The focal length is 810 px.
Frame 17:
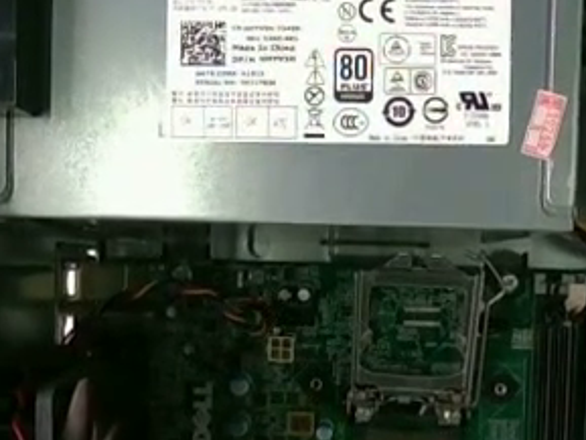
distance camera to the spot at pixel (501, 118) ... 18 centimetres
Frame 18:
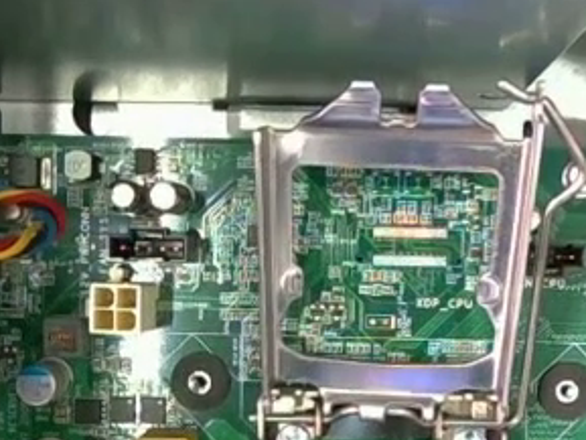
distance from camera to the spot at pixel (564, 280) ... 16 centimetres
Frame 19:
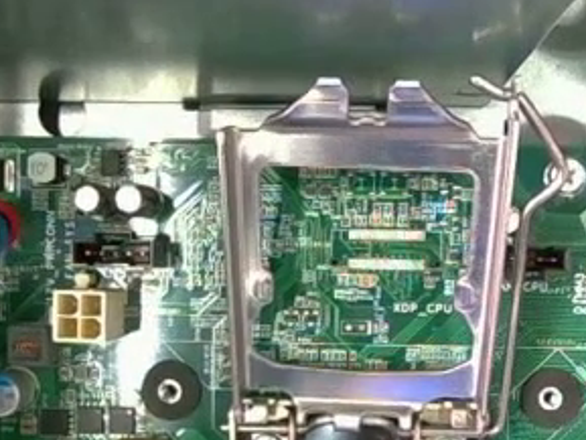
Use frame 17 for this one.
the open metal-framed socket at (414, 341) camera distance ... 32 centimetres
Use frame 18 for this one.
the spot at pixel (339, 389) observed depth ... 15 centimetres
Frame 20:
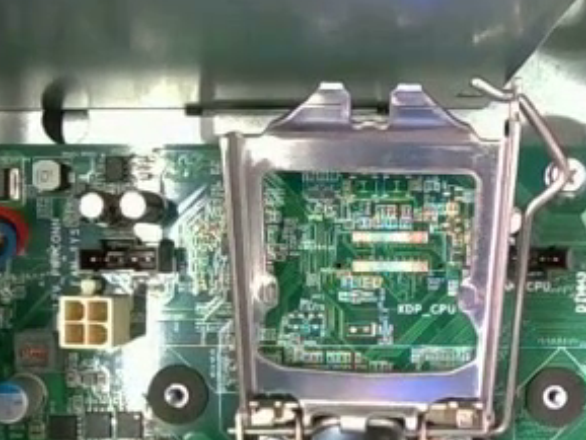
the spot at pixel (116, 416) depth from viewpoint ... 16 centimetres
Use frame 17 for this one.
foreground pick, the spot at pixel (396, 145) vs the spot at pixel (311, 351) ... The spot at pixel (396, 145)
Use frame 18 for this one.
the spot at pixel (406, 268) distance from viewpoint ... 16 centimetres
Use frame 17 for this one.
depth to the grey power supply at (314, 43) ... 19 centimetres
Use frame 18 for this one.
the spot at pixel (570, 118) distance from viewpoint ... 17 centimetres
